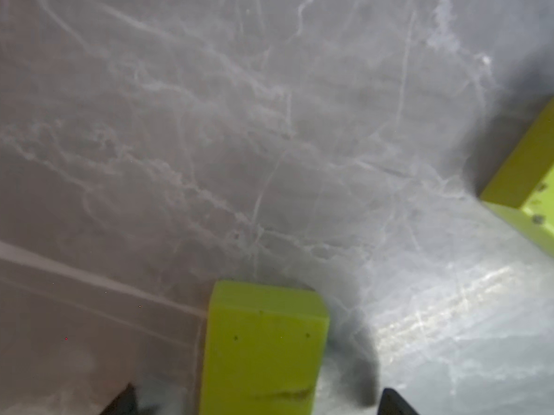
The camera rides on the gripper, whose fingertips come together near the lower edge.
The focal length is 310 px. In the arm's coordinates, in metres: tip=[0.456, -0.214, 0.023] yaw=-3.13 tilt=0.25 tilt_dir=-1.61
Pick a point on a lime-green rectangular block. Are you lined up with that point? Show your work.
Lime-green rectangular block: pixel (261, 342)
Going straight down, the gripper lands at: (260, 407)
Gap right in the picture ≈ 0.001 m
Gap up in the picture ≈ 0.028 m
Picture right, in the arm's axes = (cos(yaw), sin(yaw)) = (cos(-3.13), sin(-3.13)) = (-1.000, -0.012)
Picture up, in the arm's axes = (-sin(yaw), cos(yaw)) = (0.012, -1.000)
Move = gap right × picture right + gap up × picture up = 0.001 × (-1.000, -0.012) + 0.028 × (0.012, -1.000) = (-0.001, -0.028) m
Goal = tip + move = (0.456, -0.214) + (-0.001, -0.028) = (0.455, -0.242) m
Distance to move = √((-0.001)² + (-0.028)²) = 0.028 m
Lined up (within 0.02 m)? 0.028 ≥ 0.02, so no
